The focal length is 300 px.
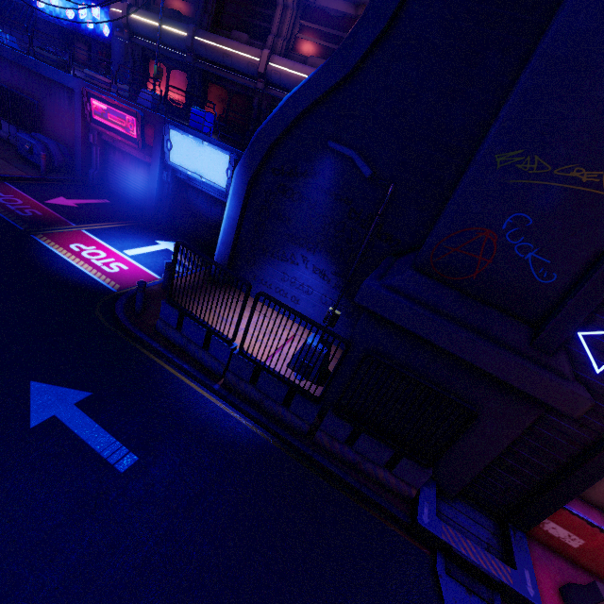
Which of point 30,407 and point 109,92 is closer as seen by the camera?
point 30,407

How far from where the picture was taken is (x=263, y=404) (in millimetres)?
7504

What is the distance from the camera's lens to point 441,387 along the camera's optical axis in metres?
6.48

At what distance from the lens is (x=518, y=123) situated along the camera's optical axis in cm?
500

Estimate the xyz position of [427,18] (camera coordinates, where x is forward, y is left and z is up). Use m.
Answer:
(7.32, -3.05, 6.87)

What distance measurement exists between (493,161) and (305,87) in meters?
5.93

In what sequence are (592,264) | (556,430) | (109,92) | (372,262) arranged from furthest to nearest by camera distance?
(109,92), (372,262), (556,430), (592,264)

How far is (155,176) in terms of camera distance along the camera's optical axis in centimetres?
1427

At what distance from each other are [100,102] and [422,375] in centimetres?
1772

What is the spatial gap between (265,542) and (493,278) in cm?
644

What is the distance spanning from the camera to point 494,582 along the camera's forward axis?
5.81m

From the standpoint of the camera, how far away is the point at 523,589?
5.80 metres

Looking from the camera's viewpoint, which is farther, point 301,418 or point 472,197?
point 301,418

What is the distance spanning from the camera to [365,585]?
211 inches

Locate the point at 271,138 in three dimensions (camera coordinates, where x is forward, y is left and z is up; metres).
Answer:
(9.47, 0.96, 5.13)

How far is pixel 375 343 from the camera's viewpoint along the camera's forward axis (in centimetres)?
680

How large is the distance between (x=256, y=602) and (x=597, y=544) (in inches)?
296

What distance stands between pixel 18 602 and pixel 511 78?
12.9 metres

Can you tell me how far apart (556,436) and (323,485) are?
4932 mm

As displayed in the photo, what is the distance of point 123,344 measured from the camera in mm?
8047

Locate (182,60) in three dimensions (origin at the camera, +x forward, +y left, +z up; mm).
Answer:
(18062, 7140, 14422)

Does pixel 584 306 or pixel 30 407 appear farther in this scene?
pixel 30 407

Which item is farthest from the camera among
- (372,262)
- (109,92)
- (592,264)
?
(109,92)
